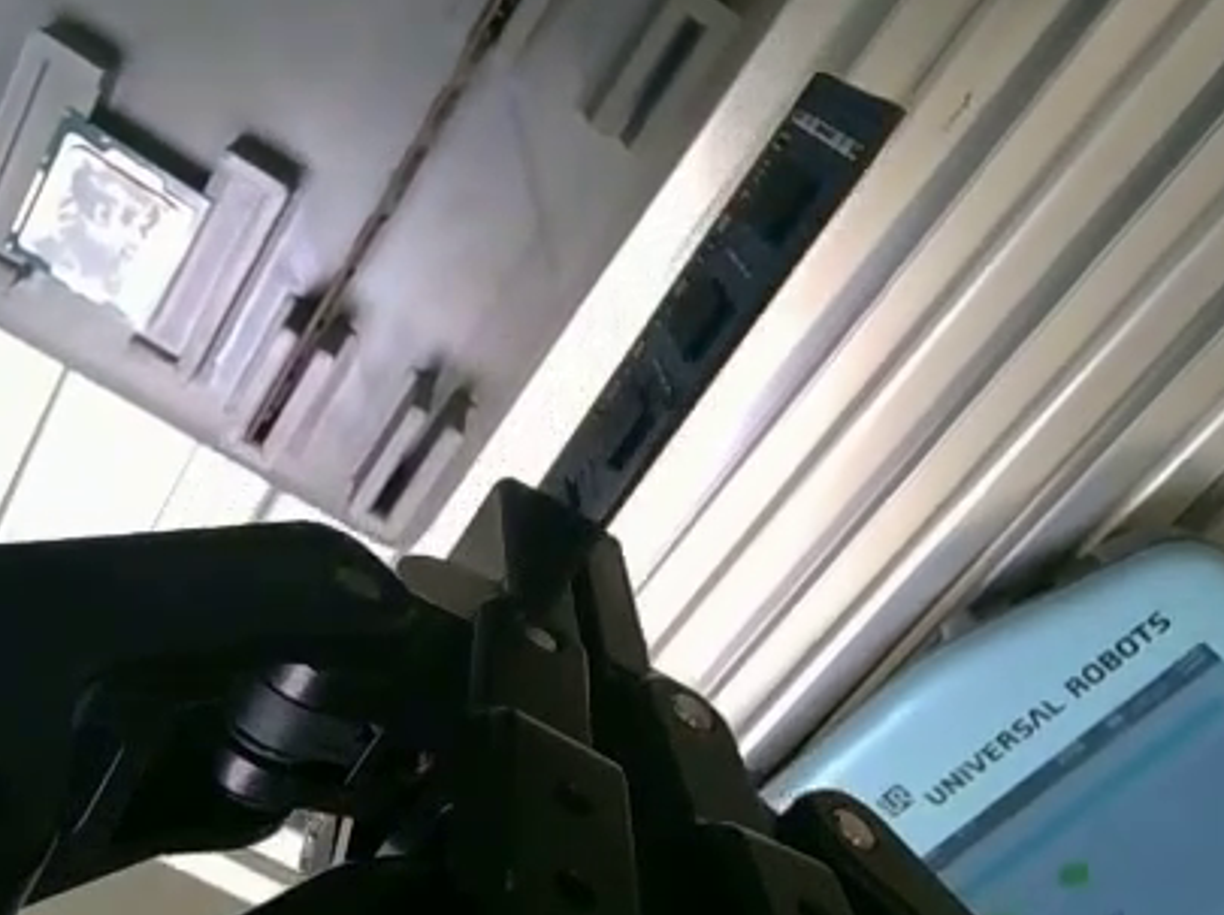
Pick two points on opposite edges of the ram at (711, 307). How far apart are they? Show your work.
True size ~ 6.0 cm
Edge pixels: (578, 501), (860, 91)
Size in pixels = sqrt((860 - 578)**2 + (501 - 91)**2) = 498 px
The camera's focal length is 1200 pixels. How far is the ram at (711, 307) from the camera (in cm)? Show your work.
Distance = focal length * true size / size in pixels = 1200 * 6.0 / 498 = 14.5 cm
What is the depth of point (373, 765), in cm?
11.1
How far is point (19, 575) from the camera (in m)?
0.092
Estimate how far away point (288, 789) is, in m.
0.108
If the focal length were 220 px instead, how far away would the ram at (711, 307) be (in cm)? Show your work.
Distance = focal length * true size / size in pixels = 220 * 6.0 / 498 = 2.7 cm
